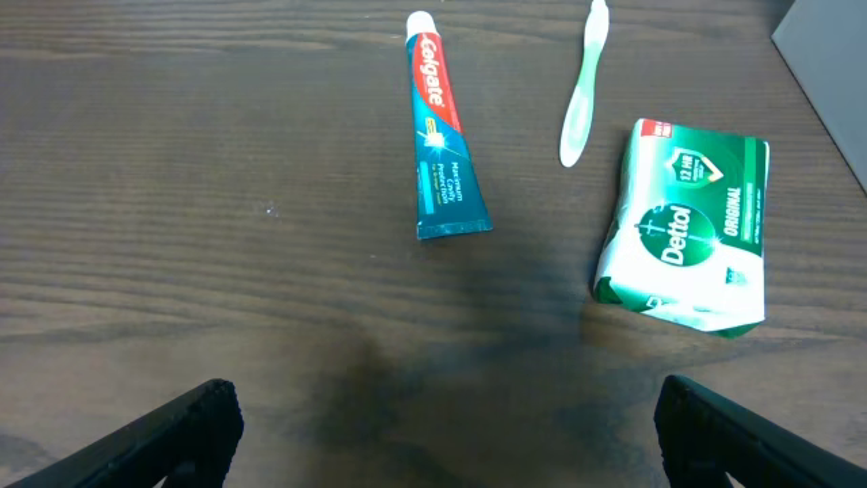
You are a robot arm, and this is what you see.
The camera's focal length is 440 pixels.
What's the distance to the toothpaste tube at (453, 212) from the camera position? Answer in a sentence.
In this image, the depth of the toothpaste tube at (453, 212) is roughly 0.202 m.

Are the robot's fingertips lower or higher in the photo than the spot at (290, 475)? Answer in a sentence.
The robot's fingertips are higher in the photo.

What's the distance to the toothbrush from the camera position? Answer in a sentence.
In this image, the depth of the toothbrush is roughly 0.228 m.

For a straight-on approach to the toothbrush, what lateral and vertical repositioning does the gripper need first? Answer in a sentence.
Aligning the claw with the toothbrush in the tool frame takes 0.074 m right and 0.033 m up.

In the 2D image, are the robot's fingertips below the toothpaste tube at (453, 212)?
Yes.

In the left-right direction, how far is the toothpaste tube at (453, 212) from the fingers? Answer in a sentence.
The sideways correction needed to align the end effector with the toothpaste tube at (453, 212) is 0.008 m right.

